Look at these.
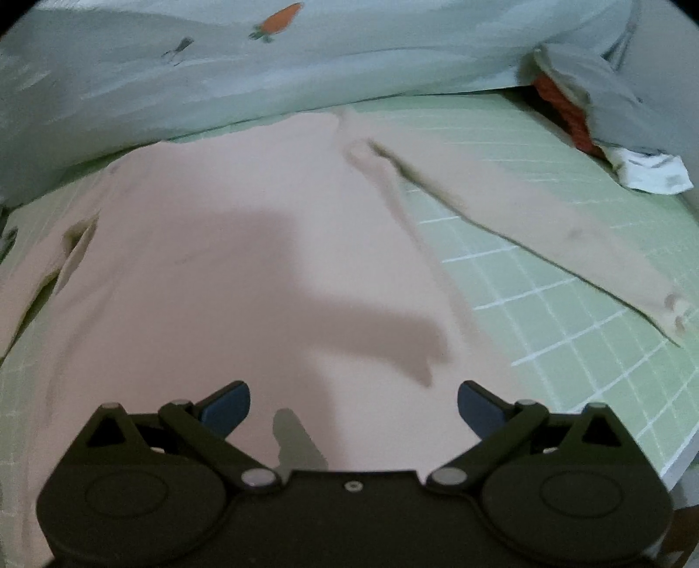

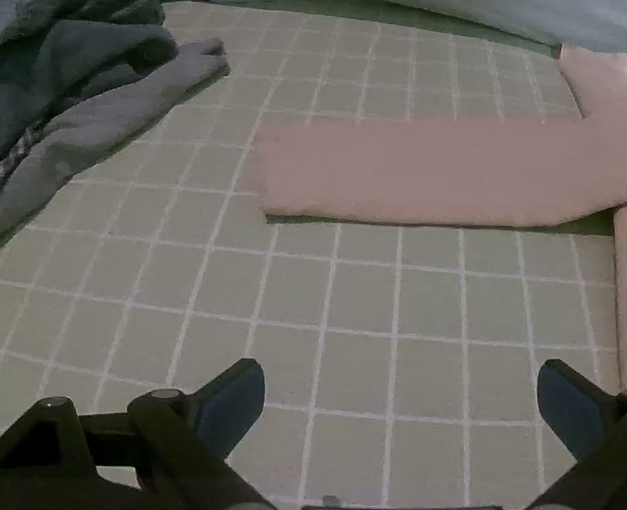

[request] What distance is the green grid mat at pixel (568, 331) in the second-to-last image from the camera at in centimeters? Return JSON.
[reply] {"result_cm": 20.0}
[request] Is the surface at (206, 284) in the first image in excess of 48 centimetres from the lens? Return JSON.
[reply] {"result": false}
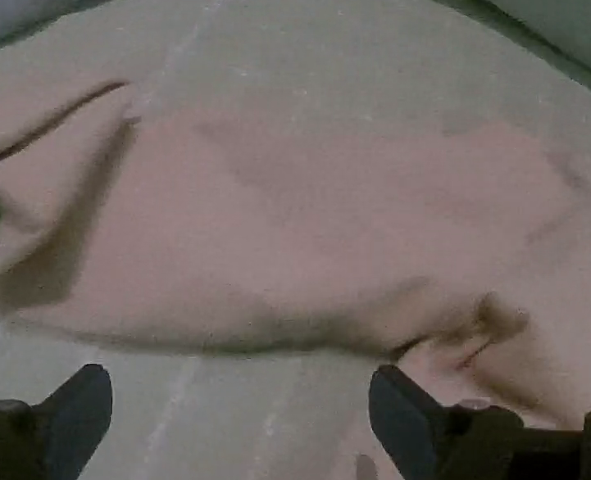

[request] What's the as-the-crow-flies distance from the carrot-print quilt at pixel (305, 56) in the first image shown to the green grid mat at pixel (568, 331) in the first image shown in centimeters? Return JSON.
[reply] {"result_cm": 43.4}
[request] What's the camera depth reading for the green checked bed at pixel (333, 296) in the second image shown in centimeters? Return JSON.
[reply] {"result_cm": 28.6}
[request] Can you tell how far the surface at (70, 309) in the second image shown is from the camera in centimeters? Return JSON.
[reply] {"result_cm": 28.4}
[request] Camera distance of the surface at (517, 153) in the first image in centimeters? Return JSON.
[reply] {"result_cm": 36.4}
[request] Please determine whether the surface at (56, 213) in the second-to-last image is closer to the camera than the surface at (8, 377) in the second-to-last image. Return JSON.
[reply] {"result": false}
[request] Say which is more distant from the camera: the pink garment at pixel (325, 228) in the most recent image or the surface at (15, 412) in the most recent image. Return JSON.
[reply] {"result": "pink garment at pixel (325, 228) in the most recent image"}
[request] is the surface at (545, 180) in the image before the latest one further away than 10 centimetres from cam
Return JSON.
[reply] {"result": true}
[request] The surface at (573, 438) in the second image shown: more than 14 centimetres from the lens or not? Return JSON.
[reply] {"result": false}
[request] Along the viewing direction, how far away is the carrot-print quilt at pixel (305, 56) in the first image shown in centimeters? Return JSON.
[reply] {"result_cm": 33.5}
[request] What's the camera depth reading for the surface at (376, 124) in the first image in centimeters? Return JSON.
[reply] {"result_cm": 38.3}
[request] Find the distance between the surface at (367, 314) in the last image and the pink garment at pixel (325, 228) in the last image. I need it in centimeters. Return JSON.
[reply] {"result_cm": 4.8}
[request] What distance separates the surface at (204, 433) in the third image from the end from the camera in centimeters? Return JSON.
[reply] {"result_cm": 6.9}
